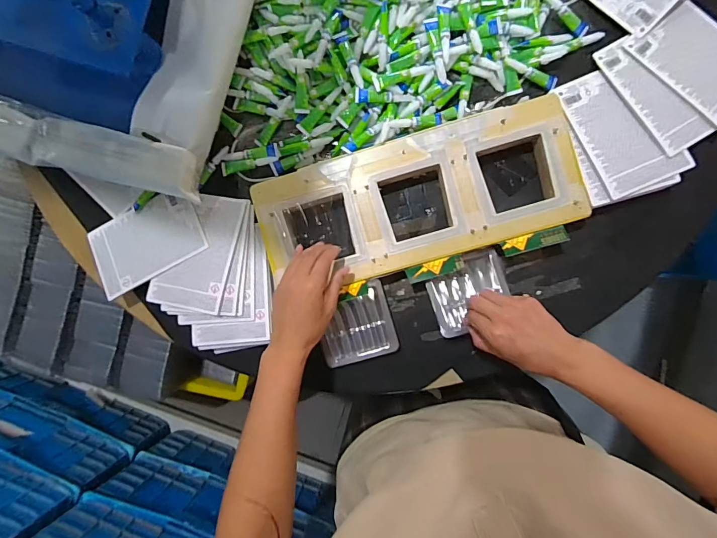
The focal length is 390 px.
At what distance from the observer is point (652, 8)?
51.7 cm

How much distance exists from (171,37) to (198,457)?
2.179 feet

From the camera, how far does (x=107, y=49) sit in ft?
1.440

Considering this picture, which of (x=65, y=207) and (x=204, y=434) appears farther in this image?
(x=204, y=434)

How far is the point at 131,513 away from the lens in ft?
1.785

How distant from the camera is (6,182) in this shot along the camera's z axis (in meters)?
0.736

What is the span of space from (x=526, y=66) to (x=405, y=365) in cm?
44.3

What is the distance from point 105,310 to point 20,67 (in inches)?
15.89

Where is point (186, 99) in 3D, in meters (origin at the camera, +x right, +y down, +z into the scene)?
(-0.220, -0.216, 0.501)

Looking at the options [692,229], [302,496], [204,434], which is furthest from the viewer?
[204,434]

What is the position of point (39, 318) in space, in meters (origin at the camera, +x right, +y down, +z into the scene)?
(-0.600, 0.092, 0.739)

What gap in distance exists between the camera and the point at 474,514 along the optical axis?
289 mm

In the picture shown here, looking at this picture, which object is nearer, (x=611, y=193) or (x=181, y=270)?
(x=611, y=193)

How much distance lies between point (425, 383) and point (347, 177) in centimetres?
31.2

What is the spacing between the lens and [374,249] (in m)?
0.527

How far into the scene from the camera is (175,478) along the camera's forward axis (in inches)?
25.01

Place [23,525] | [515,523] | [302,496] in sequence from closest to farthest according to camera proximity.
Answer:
[515,523]
[23,525]
[302,496]

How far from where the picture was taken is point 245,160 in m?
0.565

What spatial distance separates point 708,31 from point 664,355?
1.082 metres

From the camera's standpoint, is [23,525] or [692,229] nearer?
[23,525]

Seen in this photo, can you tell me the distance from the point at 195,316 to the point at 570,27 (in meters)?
0.656

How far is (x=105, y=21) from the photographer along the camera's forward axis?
43.0 cm

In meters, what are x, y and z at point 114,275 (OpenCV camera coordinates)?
(-0.354, 0.010, 0.570)
